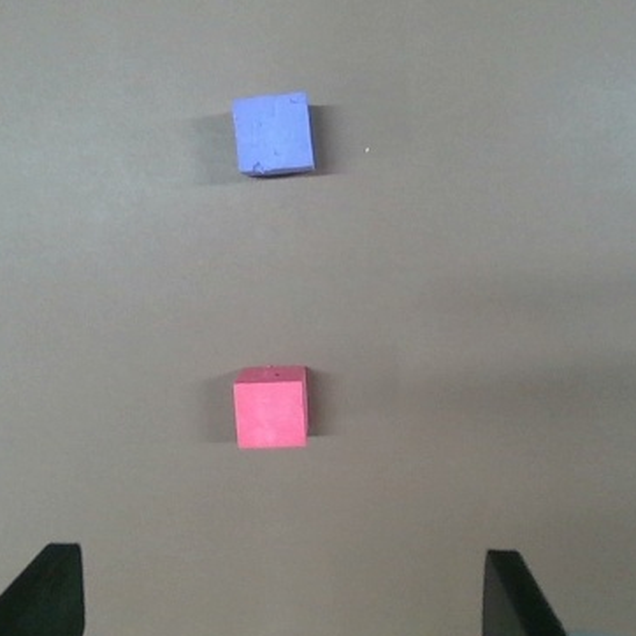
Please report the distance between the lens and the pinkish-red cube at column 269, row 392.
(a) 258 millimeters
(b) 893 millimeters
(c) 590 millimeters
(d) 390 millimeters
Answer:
c
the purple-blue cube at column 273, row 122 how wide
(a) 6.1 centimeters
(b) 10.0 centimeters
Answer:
a
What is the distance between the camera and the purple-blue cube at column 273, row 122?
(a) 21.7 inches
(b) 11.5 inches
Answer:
a
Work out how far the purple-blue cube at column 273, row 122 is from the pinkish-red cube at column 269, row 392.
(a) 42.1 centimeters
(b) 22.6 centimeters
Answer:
b
